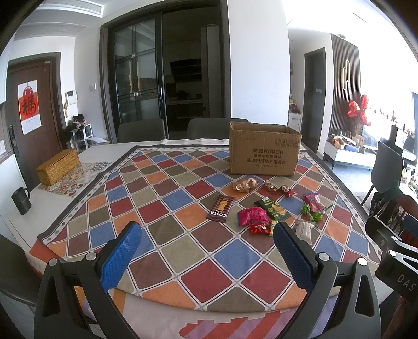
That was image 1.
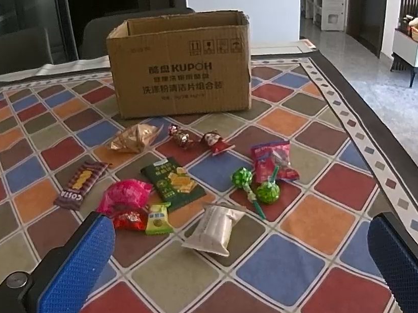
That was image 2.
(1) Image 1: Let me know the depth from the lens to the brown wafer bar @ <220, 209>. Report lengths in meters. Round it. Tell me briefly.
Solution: Roughly 0.38 metres.
